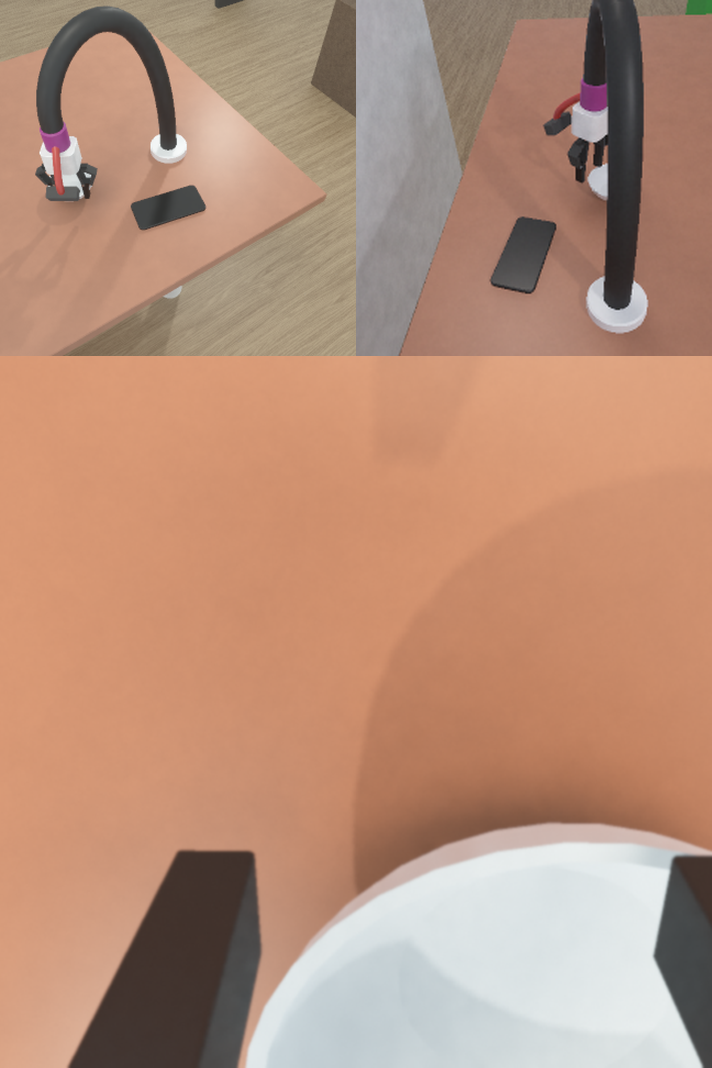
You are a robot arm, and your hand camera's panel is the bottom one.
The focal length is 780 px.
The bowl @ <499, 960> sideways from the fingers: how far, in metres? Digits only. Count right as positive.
0.012
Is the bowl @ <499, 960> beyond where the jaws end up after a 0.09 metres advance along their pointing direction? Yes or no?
no
